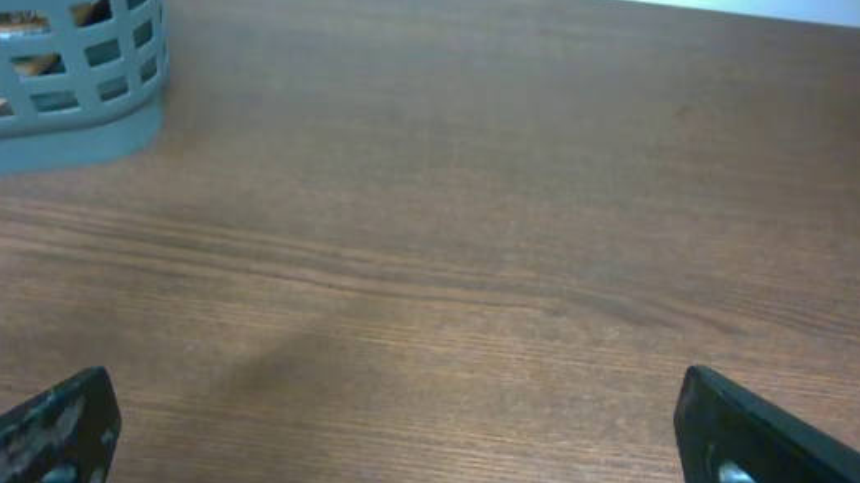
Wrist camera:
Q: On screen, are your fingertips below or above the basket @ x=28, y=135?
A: Below.
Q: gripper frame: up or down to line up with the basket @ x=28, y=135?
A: Down.
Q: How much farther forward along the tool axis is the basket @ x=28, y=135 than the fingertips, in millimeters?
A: Approximately 212mm.
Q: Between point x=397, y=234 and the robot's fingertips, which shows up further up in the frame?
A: Point x=397, y=234.
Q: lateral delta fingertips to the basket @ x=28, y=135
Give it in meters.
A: Left by 0.211m.
